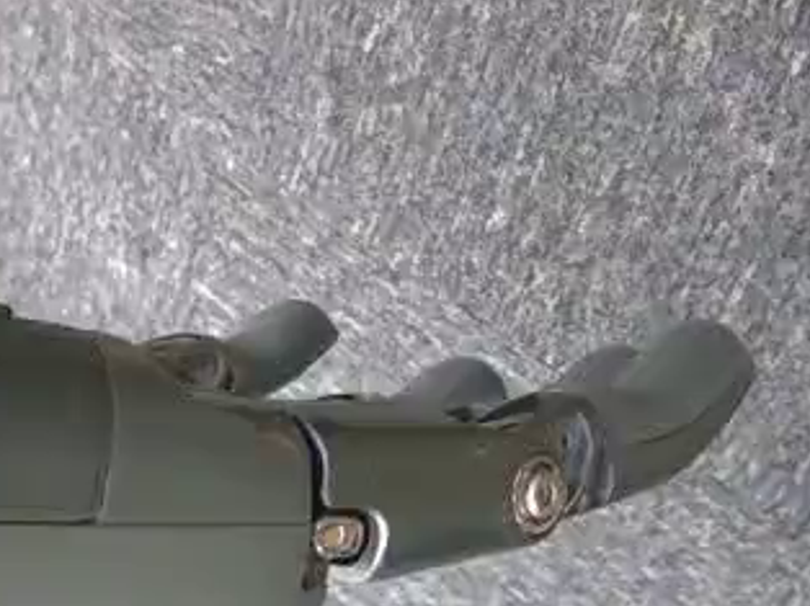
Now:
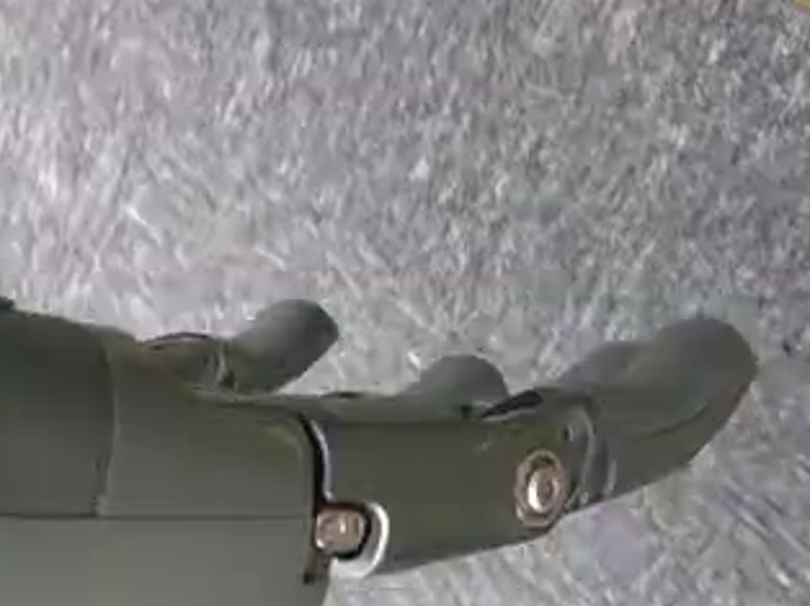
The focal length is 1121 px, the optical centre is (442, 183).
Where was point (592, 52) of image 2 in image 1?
[667, 78]
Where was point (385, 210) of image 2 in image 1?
[464, 262]
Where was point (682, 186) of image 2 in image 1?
[776, 206]
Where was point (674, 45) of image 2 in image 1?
[754, 61]
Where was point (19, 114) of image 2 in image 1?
[82, 202]
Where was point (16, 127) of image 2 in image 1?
[81, 215]
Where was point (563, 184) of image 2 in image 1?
[650, 216]
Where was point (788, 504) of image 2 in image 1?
out of view
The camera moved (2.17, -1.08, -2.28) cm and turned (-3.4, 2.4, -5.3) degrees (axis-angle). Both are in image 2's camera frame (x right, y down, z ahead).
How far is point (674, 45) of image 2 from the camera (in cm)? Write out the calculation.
Same point in image 1: (754, 61)
Lens distortion: small
With the camera's turn undone = (754, 61) rotated by (3.4, -2.4, 5.3) degrees = (719, 22)
Parallax in x = 719 - 674 = 45 px
Pixels from centre = 719 - 442 = 277 px
Depth = (focal length · move right - pixels from centre · move ahead) / parallax = (1121 · 2.17 - 277 · (-2.28)) / 45 = (2432.57 - (-631.56)) / 45 = 3064.13 / 45 = 68.1 cm
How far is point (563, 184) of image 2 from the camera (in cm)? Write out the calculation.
Same point in image 1: (650, 216)
Lens distortion: small
With the camera's turn undone = (650, 216) rotated by (3.4, -2.4, 5.3) degrees = (601, 166)
Parallax in x = 601 - 563 = 38 px
Pixels from centre = 601 - 442 = 159 px
Depth = (focal length · move right - pixels from centre · move ahead) / parallax = (1121 · 2.17 - 159 · (-2.28)) / 38 = (2432.57 - (-362.52)) / 38 = 2795.09 / 38 = 73.6 cm
